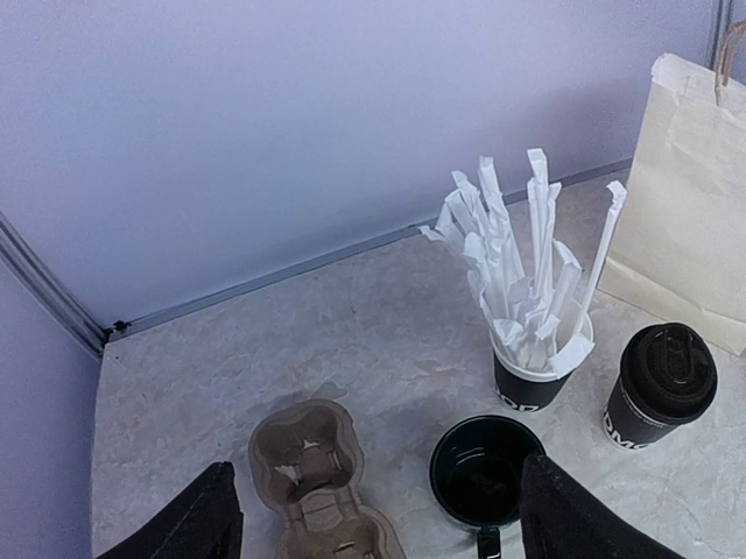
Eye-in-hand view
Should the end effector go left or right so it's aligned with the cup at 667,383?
right
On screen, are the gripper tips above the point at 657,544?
yes
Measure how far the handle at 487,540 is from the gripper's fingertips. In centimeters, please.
21.9 centimeters
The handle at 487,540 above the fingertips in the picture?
no
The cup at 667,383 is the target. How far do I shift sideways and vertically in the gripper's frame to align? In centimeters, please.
right by 21.8 centimeters, down by 9.1 centimeters
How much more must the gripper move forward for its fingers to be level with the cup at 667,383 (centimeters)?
12.5 centimeters
